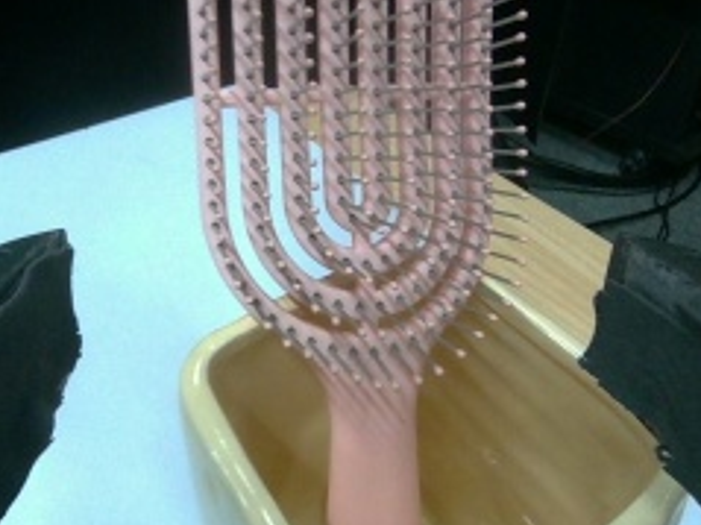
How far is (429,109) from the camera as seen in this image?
0.134m

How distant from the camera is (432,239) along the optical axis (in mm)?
139

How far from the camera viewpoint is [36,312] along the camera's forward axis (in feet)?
0.247

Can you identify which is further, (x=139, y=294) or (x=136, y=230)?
(x=136, y=230)

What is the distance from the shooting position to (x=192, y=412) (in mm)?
129

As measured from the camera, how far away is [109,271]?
1.056 ft

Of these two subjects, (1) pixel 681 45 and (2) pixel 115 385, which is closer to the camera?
(2) pixel 115 385

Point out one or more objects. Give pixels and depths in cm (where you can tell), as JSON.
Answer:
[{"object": "cream square-sided cup", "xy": [265, 497], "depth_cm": 11.5}, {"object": "pink vented plastic hairbrush", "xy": [353, 145]}, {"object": "cream square ceramic cup", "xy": [236, 464], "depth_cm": 11.9}, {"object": "wooden edge strip", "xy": [549, 244], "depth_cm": 37.2}]

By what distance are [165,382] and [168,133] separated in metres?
0.224

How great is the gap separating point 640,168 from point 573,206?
201mm

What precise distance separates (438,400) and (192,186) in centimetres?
24.2

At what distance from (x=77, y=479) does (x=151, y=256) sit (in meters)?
0.131

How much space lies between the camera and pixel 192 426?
0.130 m

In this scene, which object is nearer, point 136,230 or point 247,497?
point 247,497

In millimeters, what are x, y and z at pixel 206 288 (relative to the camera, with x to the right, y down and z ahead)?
(-73, 13, 315)

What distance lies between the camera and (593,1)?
143.2 cm

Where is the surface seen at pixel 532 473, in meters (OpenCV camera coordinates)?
(0.047, 0.056, 0.178)

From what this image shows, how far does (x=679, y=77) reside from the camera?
4.651 feet
